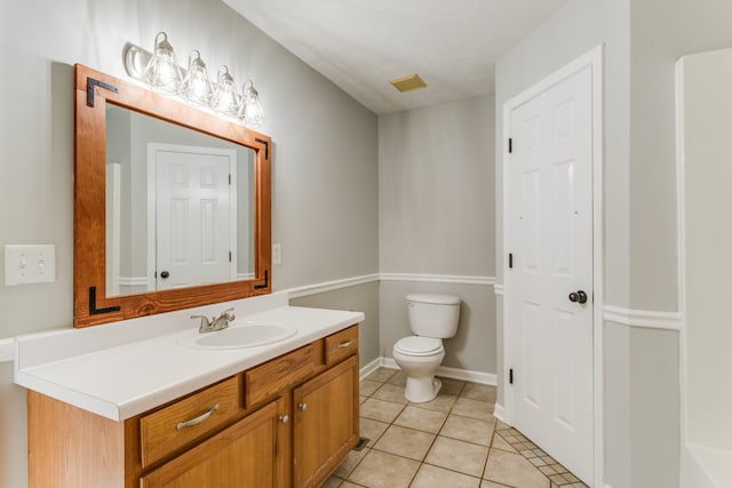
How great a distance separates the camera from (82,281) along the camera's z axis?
1.25 meters

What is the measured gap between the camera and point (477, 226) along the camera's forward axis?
10.1 ft

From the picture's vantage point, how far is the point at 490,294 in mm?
3033

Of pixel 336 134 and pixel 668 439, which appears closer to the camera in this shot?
pixel 668 439

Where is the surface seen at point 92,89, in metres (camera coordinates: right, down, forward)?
(-0.95, -0.54, 1.27)

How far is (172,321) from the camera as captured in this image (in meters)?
1.53

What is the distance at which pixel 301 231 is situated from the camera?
7.92 ft

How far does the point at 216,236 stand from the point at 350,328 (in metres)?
0.82

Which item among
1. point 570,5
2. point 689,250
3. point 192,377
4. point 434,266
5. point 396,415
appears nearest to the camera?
point 192,377

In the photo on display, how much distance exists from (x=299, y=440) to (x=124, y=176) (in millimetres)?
1246

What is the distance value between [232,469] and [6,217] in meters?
1.04

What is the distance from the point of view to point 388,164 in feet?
11.3

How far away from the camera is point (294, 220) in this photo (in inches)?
92.5

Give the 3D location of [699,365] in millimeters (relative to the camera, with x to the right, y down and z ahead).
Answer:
(1313, 477, 1438)

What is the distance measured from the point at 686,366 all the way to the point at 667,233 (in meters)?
0.53

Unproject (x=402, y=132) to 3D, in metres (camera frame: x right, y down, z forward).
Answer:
(0.33, -1.04, 3.38)

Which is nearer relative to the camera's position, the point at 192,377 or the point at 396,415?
the point at 192,377

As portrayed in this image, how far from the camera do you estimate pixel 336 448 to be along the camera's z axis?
1741mm

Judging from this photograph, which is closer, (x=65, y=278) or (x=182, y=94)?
(x=65, y=278)

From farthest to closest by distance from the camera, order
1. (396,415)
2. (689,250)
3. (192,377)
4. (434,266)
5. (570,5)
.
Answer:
(434,266), (396,415), (570,5), (689,250), (192,377)

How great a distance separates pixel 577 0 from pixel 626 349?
1.68m

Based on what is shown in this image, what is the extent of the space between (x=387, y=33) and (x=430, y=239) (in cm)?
171

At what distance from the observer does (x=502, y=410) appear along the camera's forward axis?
243cm
